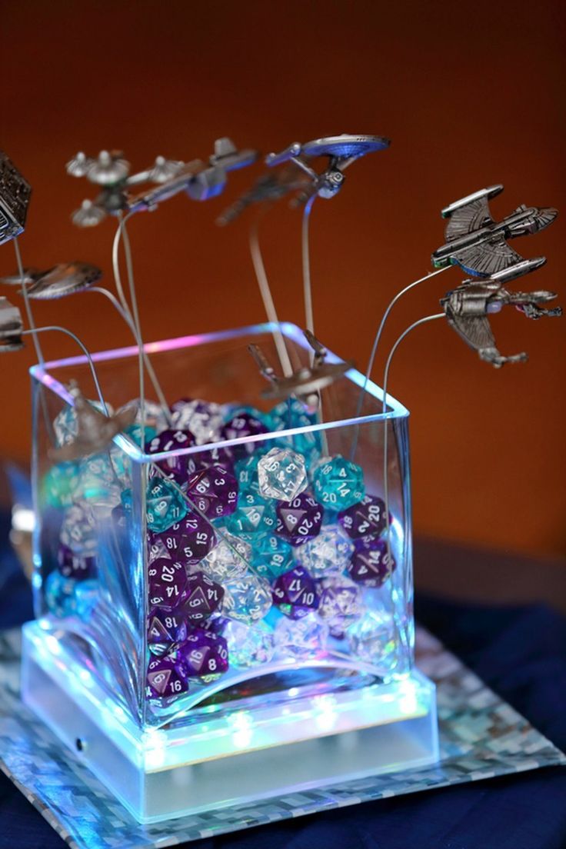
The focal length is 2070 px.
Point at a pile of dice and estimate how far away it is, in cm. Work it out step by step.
Position in the image: (235, 544)
Edges: (44, 488), (385, 580)
Span in pixels = sqrt((385 - 44)**2 + (580 - 488)**2) = 353 px
True span ~ 14.0 cm
Distance from the camera = focal length * true span / span in pixels = 2070 * 14.0 / 353 = 82.1 cm
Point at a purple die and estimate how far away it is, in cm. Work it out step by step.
Position in the image: (189, 539)
Edges: (164, 547), (213, 531)
Span in pixels = sqrt((213 - 164)**2 + (547 - 531)**2) = 52 px
True span ~ 2.0 cm
Distance from the camera = focal length * true span / span in pixels = 2070 * 2.0 / 52 = 79.6 cm
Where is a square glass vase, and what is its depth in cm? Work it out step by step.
Position in the image: (226, 582)
Edges: (188, 337), (256, 797)
Span in pixels = sqrt((256 - 188)**2 + (797 - 337)**2) = 465 px
True span ~ 18.7 cm
Distance from the camera = focal length * true span / span in pixels = 2070 * 18.7 / 465 = 83.2 cm
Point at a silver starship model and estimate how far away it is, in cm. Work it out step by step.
Position in the image: (157, 174)
Edges: (74, 213), (254, 161)
Span in pixels = sqrt((254 - 74)**2 + (213 - 161)**2) = 187 px
True span ~ 7.9 cm
Distance from the camera = focal length * true span / span in pixels = 2070 * 7.9 / 187 = 87.4 cm
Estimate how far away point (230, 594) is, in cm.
81.5
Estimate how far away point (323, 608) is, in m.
0.829
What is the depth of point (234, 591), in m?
0.814
